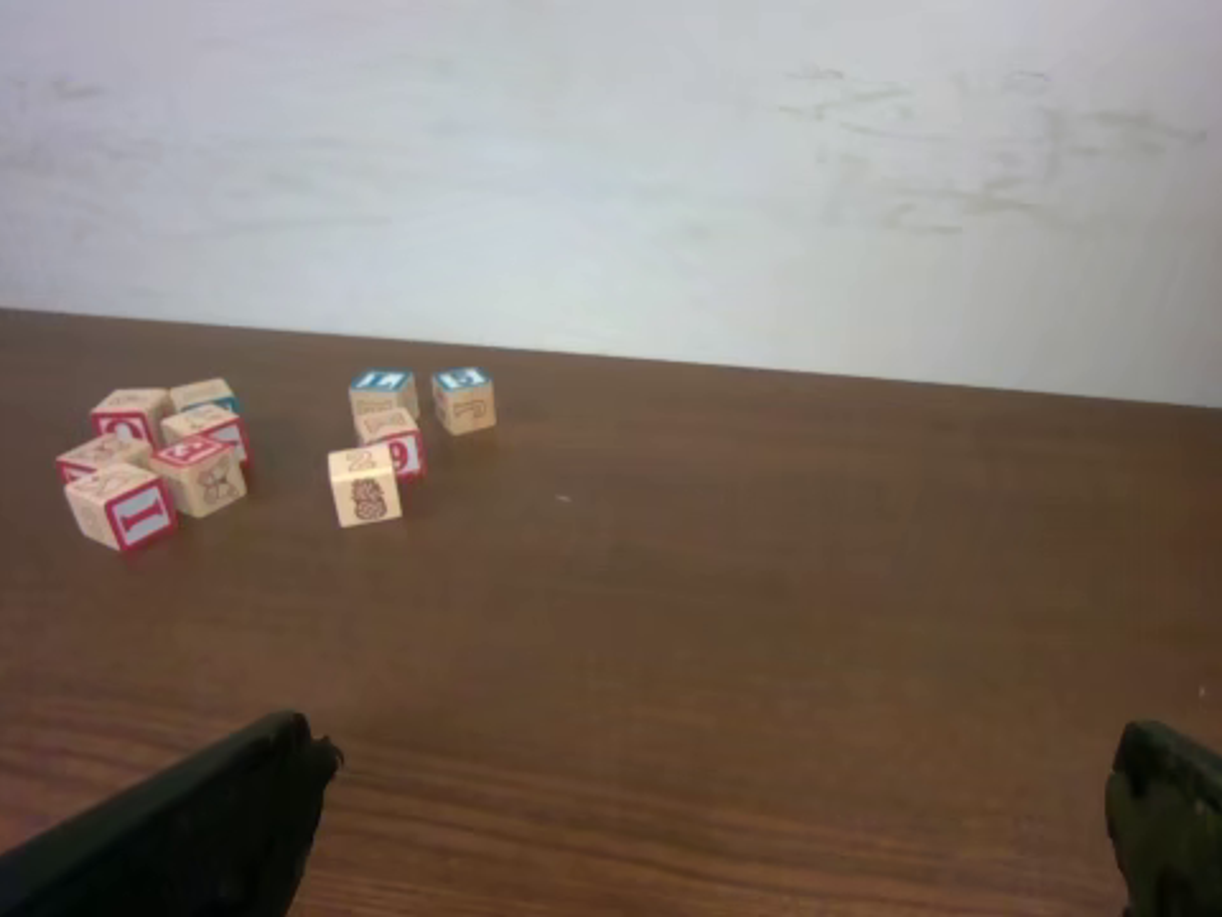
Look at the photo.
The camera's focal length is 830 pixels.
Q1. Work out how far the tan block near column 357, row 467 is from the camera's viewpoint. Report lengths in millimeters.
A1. Somewhere near 422 mm.

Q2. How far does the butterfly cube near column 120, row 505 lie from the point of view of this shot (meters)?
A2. That's 0.394 m.

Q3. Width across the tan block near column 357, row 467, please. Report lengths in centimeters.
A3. Just about 3.1 cm.

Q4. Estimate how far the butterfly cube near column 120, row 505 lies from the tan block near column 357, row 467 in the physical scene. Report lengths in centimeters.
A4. ~10.8 cm

